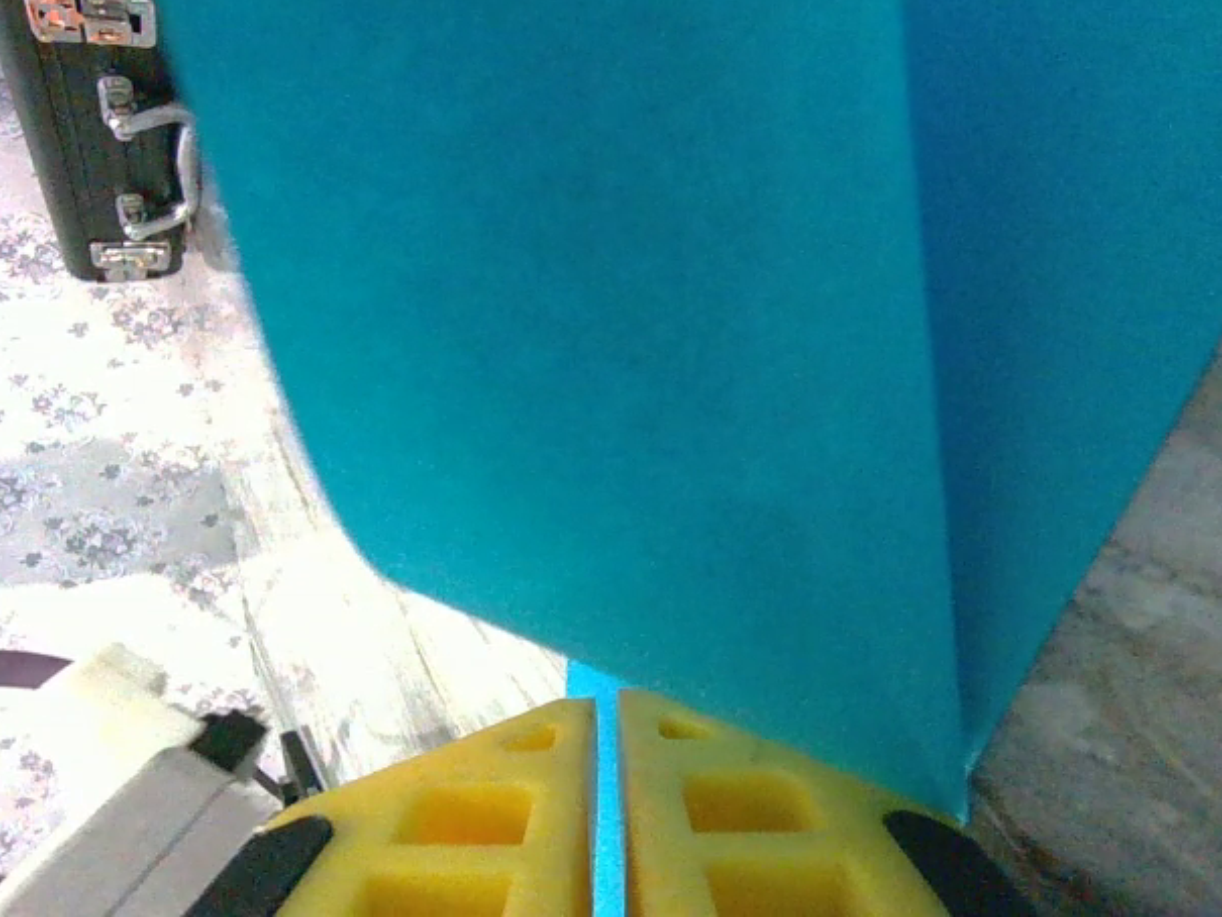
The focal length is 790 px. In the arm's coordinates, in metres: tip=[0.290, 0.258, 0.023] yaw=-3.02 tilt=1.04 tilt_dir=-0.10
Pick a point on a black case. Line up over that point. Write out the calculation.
Black case: pixel (85, 168)
Going straight down, the gripper lands at: (682, 703)
Offset right in the picture ~ -0.396 m
Offset up in the picture ~ 0.093 m
Picture right, in the arm's axes = (cos(yaw), sin(yaw)) = (cos(-3.02), sin(-3.02)) = (-0.993, -0.121)
Picture up, in the arm's axes = (-sin(yaw), cos(yaw)) = (0.121, -0.993)
Move = offset right * picture right + offset up * picture up = -0.396 * (-0.993, -0.121) + 0.093 * (0.121, -0.993) = (0.404, -0.044) m
Target = tip + move = (0.290, 0.258) + (0.404, -0.044) = (0.694, 0.214) m
Length of the move = sqrt(0.404**2 + (-0.044)**2) = 0.406 m
Lined up already (within 0.02 m)? 0.406 >= 0.02, so no
